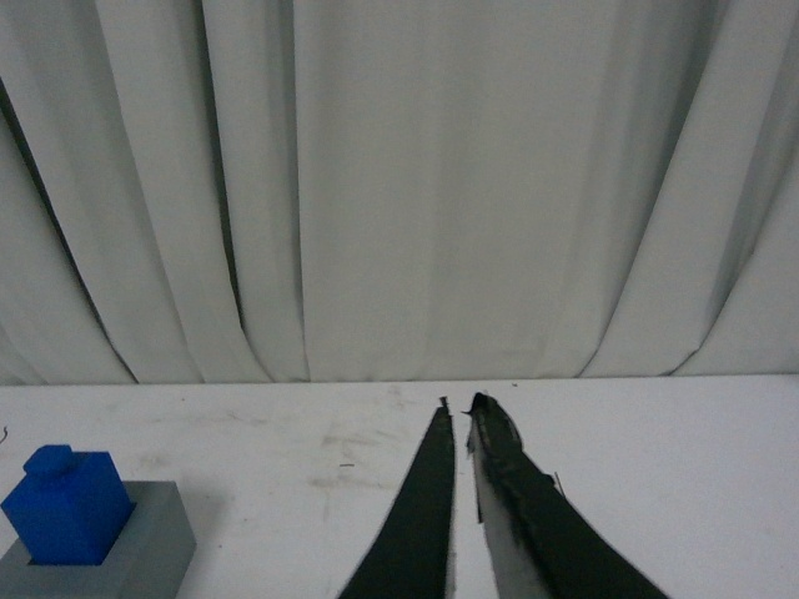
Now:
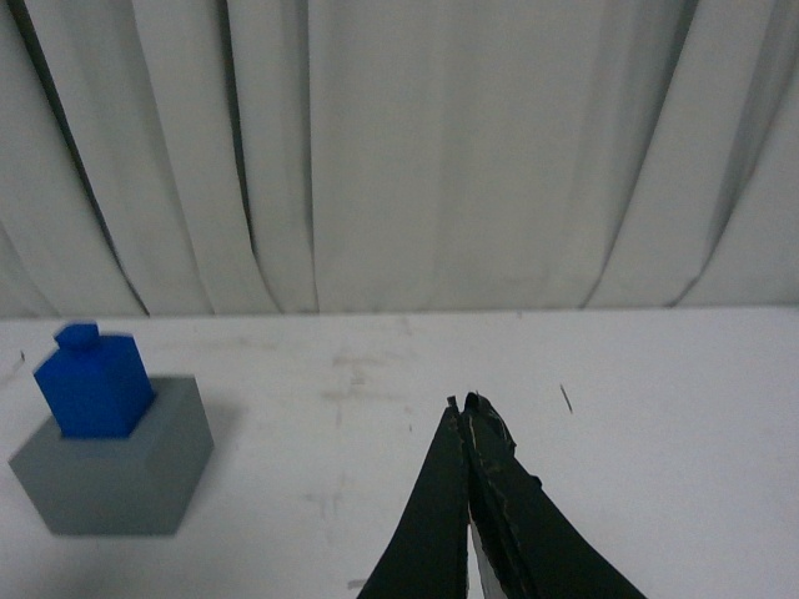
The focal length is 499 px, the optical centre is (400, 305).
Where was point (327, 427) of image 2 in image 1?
[314, 521]
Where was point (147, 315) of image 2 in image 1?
[136, 383]
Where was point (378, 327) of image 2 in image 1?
[370, 399]
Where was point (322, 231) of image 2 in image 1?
[312, 307]
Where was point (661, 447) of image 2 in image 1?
[658, 548]
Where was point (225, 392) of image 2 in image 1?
[210, 477]
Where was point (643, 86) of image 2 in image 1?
[639, 169]
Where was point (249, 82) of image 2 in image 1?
[235, 168]
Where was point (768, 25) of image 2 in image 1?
[765, 114]
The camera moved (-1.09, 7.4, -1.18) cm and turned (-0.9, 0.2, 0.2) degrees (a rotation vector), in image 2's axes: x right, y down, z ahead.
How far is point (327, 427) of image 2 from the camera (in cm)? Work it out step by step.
Match in image 1: (314, 521)
Lens distortion: small
Corrected for the turn = (314, 521) rotated by (0.9, -0.2, -0.2) degrees = (314, 512)
Disparity in y = 512 - 427 = 85 px
Pixels from centre = 512 - 305 = 207 px
Depth = (focal length * move down - pixels from centre * move ahead) / disparity = (499 * 7.4 - 207 * (-1.18)) / 85 = (3692.6 - (-244.26)) / 85 = 3936.86 / 85 = 46.3 cm
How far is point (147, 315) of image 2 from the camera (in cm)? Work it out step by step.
Match in image 1: (136, 383)
Lens distortion: small
Corrected for the turn = (136, 383) rotated by (0.9, -0.2, -0.2) degrees = (135, 376)
Disparity in y = 376 - 315 = 61 px
Pixels from centre = 376 - 305 = 71 px
Depth = (focal length * move down - pixels from centre * move ahead) / disparity = (499 * 7.4 - 71 * (-1.18)) / 61 = (3692.6 - (-83.78)) / 61 = 3776.38 / 61 = 61.9 cm
